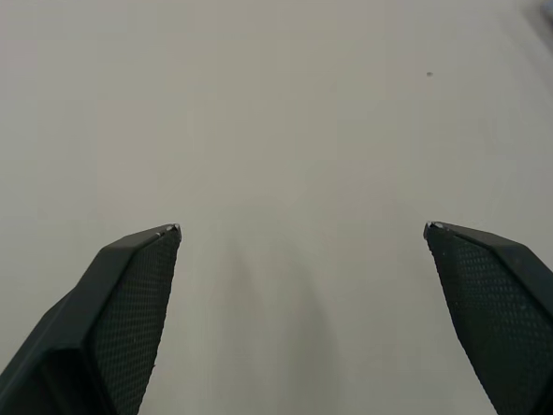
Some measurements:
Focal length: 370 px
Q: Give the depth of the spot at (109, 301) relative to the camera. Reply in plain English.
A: Estimated at 61 mm.
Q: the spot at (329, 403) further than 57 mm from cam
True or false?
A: true
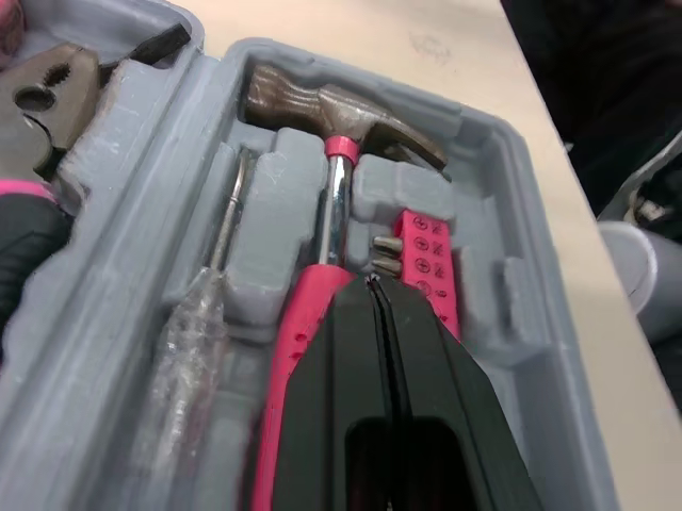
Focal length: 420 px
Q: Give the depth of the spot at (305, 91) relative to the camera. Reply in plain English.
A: Estimated at 148 mm.
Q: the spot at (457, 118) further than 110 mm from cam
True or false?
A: true
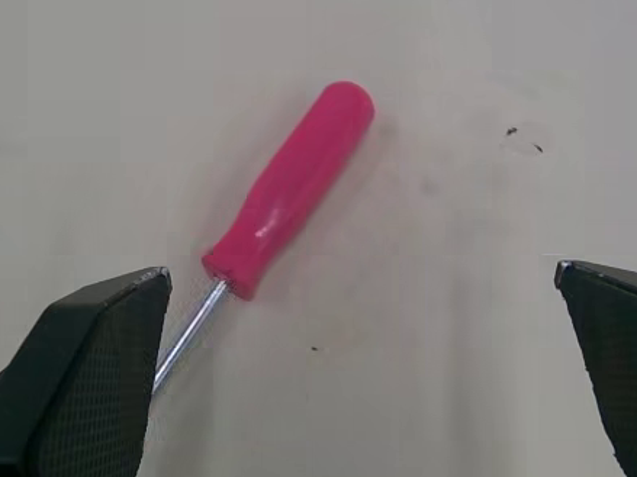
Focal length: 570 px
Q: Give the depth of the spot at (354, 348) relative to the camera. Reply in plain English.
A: Estimated at 177 mm.
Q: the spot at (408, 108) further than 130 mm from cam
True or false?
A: true
